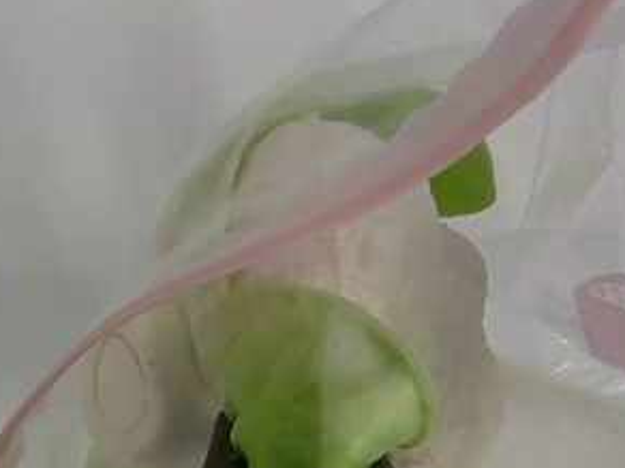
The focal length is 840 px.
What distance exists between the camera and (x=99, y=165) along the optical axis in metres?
0.39

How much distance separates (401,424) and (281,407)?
1.6 centimetres

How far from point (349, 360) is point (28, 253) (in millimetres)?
268

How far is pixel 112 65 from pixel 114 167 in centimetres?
5.5

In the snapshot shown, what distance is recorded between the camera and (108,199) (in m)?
0.38

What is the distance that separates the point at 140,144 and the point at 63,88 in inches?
1.64

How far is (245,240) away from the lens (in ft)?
0.42

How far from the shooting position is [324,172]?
0.452 ft

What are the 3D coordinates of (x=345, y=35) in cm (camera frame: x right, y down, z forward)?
(2.0, -11.7, 51.1)

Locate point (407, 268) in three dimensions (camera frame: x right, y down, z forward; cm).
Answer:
(1.5, 0.5, 13.3)

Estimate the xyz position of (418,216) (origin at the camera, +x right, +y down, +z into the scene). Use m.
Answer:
(0.018, -0.003, 0.140)

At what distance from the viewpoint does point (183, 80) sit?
43.1 cm

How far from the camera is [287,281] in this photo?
12.0 cm

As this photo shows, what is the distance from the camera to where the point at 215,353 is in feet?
0.40

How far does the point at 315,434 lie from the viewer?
0.11 meters

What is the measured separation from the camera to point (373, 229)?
132 millimetres
